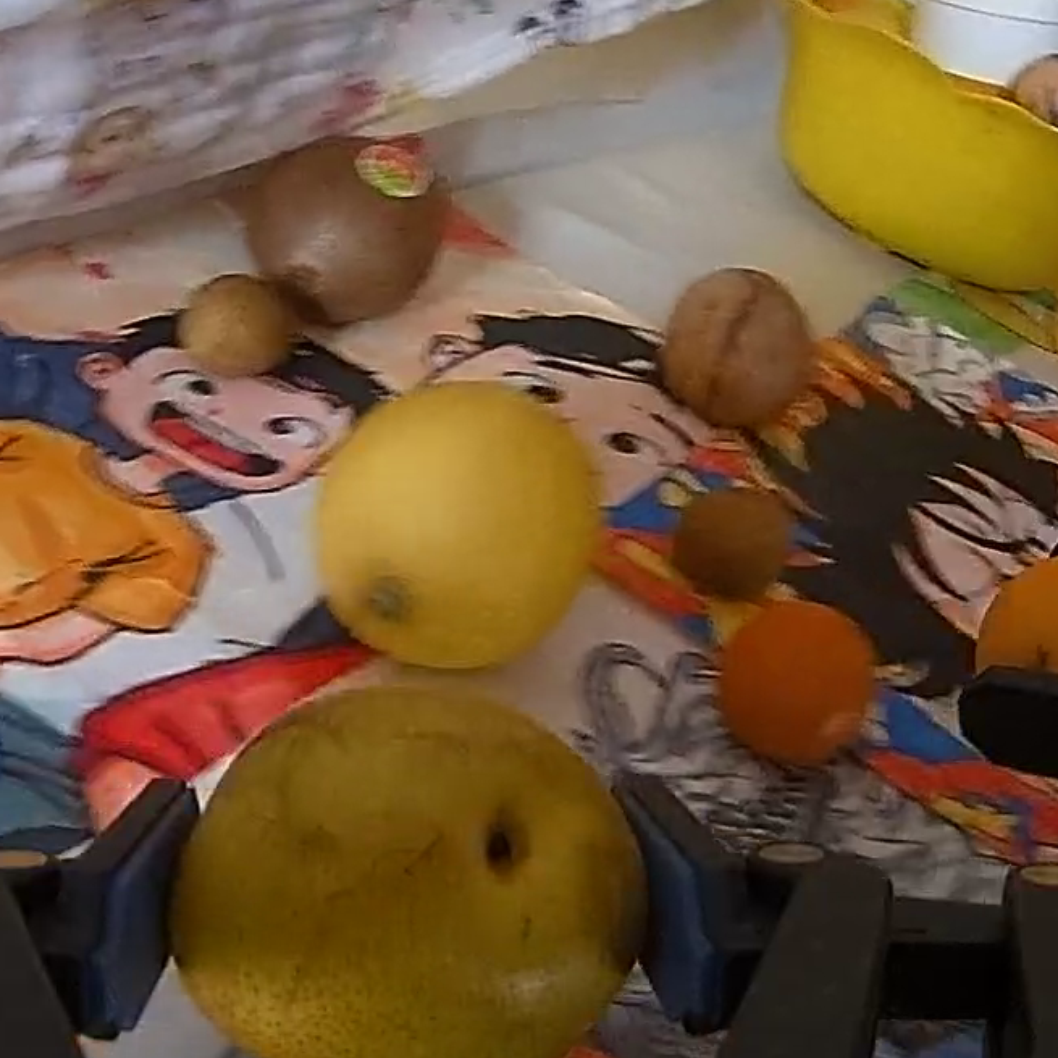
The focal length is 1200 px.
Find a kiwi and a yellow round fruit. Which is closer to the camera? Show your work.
Kiwi: pixel (344, 226), depth ≈ 31.5 cm
Yellow round fruit: pixel (457, 525), depth ≈ 21.1 cm
Depths: 21.1 < 31.5
Answer: yellow round fruit
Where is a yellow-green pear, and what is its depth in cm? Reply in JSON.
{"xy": [393, 945], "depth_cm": 10.7}
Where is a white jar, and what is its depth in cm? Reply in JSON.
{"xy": [999, 0], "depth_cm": 42.6}
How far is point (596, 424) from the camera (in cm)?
33.0
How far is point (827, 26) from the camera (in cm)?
46.3
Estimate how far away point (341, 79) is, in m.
0.312
